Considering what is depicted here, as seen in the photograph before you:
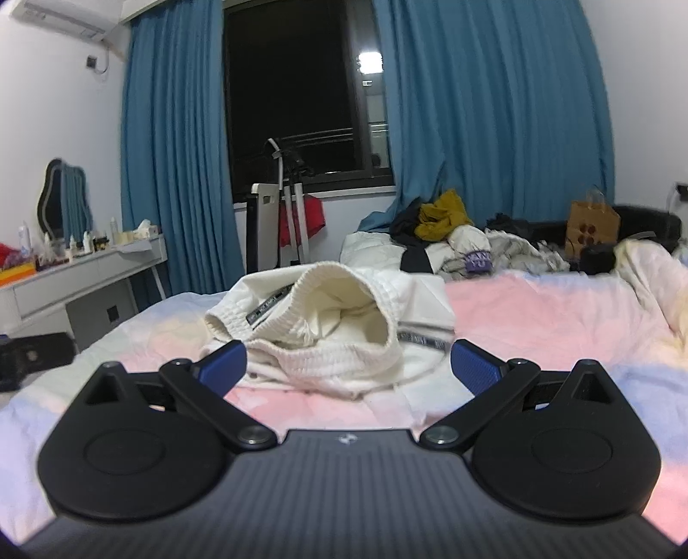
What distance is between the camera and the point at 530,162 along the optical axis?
1526 mm

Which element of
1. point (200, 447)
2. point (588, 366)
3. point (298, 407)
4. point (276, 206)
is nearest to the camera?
point (200, 447)

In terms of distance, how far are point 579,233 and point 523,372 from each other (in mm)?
1739

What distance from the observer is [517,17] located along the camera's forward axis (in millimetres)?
1265

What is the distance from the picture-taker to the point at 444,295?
1.411ft

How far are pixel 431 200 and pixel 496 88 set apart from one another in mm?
780

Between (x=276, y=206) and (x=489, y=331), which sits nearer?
(x=489, y=331)

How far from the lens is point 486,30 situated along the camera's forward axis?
1.336 m

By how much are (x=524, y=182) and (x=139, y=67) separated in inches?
105.38

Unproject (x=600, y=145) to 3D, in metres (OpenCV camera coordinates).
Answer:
(1.590, -0.782, 1.462)

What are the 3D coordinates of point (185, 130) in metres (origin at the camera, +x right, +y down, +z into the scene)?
(-1.021, -0.853, 1.648)

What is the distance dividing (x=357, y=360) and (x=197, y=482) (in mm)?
344

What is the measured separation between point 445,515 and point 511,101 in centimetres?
191.6

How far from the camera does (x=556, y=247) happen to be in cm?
145.4

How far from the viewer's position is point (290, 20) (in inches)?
63.69

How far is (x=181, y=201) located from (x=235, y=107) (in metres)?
0.691

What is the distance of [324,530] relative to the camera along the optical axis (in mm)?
35

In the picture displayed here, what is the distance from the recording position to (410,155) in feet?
5.030

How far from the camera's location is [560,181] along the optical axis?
5.074 ft

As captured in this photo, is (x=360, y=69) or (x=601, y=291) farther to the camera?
(x=360, y=69)

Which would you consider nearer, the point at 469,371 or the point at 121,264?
the point at 469,371

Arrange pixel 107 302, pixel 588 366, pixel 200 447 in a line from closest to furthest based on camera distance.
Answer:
pixel 200 447 < pixel 588 366 < pixel 107 302

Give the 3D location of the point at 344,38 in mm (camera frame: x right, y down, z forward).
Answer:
(-41, -1438, 1621)
